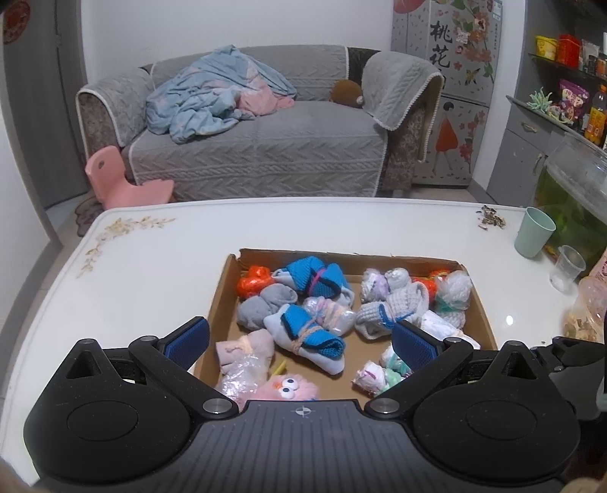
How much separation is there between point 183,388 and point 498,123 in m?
1.739

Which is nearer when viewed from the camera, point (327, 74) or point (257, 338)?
point (257, 338)

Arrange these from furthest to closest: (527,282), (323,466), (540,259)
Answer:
(540,259) → (527,282) → (323,466)

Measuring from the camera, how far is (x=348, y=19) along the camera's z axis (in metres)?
1.223

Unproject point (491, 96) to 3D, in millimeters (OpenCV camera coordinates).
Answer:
(1047, -892, 1144)

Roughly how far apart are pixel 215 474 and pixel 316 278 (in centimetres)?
31.0

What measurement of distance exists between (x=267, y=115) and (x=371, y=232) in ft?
3.329

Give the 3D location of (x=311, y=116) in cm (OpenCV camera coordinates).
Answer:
(3.7, -64.8, 120.8)

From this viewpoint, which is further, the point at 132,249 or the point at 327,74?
the point at 327,74

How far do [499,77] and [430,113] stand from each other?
24.10 inches

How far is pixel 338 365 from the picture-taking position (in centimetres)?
27.8

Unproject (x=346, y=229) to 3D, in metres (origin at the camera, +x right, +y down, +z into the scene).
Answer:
(0.073, -0.048, 0.488)

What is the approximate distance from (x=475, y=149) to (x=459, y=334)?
5.126 ft

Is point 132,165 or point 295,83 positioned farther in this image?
point 295,83

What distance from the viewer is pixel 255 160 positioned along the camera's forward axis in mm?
1120

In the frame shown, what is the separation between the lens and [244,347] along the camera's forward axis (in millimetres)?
285

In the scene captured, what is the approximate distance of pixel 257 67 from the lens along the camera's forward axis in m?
1.283

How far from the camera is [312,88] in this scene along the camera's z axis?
1399 millimetres

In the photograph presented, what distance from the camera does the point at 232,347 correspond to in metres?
0.283

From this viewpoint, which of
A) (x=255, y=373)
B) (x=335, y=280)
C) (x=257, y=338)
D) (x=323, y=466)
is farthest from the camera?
(x=335, y=280)

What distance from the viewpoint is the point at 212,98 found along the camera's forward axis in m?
1.076

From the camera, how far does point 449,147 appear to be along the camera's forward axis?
1.368m

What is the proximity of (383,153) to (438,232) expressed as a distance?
785 millimetres
